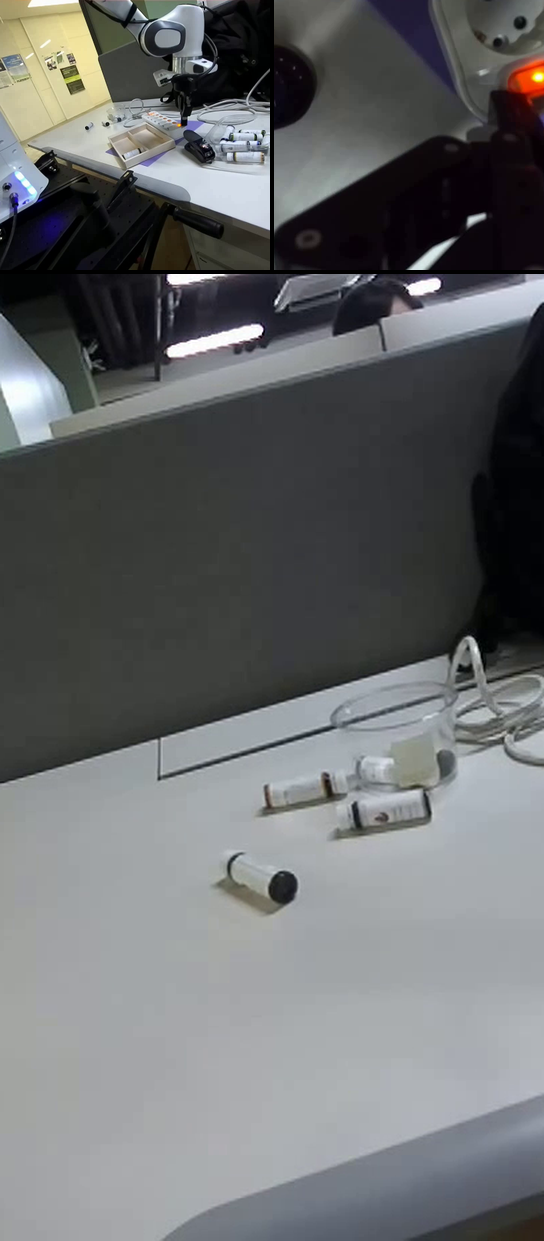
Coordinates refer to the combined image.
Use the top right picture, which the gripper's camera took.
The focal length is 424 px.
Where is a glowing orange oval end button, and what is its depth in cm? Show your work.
Position in the image: (538, 76)
Endpoints: (530, 65), (540, 95)
Size in pixels = √((540 - 530)² + (95 - 65)²) = 32 px
True size ≈ 1.3 cm
Distance = focal length · true size / size in pixels = 424 · 1.3 / 32 = 17.2 cm
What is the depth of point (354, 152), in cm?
21.0
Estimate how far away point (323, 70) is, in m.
0.204
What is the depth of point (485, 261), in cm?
8.2
